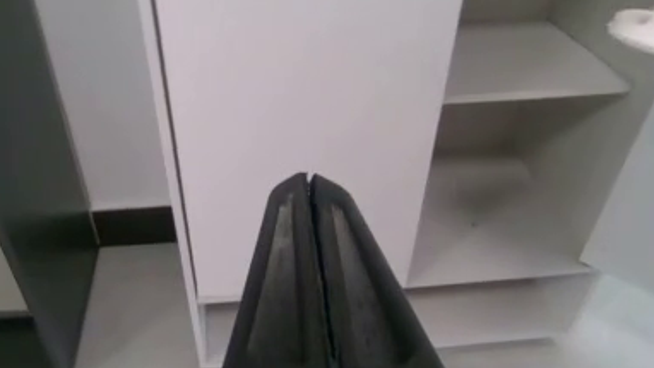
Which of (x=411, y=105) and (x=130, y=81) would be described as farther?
(x=130, y=81)

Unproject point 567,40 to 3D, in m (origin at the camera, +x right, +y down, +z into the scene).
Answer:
(0.287, -0.172, 0.720)

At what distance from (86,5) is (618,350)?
826mm

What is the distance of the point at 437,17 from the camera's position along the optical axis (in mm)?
471

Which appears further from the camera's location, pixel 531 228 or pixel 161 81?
pixel 531 228

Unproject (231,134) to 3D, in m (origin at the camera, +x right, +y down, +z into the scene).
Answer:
(-0.087, -0.045, 0.506)

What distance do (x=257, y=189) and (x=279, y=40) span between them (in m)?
0.151

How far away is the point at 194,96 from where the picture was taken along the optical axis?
18.90 inches

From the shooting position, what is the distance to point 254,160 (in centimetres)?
52.6

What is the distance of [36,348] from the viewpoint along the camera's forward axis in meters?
0.678

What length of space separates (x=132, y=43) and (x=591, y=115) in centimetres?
56.8

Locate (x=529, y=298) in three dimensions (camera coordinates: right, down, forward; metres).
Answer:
(0.272, 0.157, 0.783)

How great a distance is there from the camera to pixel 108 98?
0.753 m

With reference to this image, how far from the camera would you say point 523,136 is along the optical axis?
2.793 feet

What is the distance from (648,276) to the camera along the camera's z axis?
0.660 metres

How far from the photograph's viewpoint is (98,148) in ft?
2.598

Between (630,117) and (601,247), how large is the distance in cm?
15.6

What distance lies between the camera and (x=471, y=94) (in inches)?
22.61

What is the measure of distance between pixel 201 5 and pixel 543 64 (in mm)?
395

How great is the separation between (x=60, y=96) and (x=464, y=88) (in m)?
0.526

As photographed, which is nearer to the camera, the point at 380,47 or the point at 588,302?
the point at 380,47
